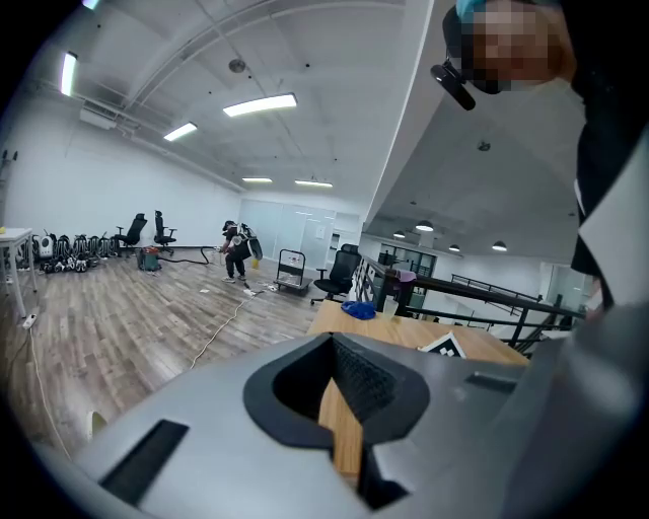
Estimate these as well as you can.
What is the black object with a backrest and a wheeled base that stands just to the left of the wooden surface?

It is an office chair.

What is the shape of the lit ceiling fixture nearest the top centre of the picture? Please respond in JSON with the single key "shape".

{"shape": "rectangular"}

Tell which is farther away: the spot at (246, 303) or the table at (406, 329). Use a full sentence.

Out of the spot at (246, 303) and the table at (406, 329), the one further from the camera is the spot at (246, 303).

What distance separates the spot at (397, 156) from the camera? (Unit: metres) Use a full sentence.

In this image, the depth of the spot at (397, 156) is roughly 1.38 meters.

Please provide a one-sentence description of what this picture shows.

The picture shows a wide-angle view of a spacious white-walled room with a wood-patterned floor, in which one person bends over in the background and another, whose face is blurred, appears at the upper right, with a grey and black device in the foreground.

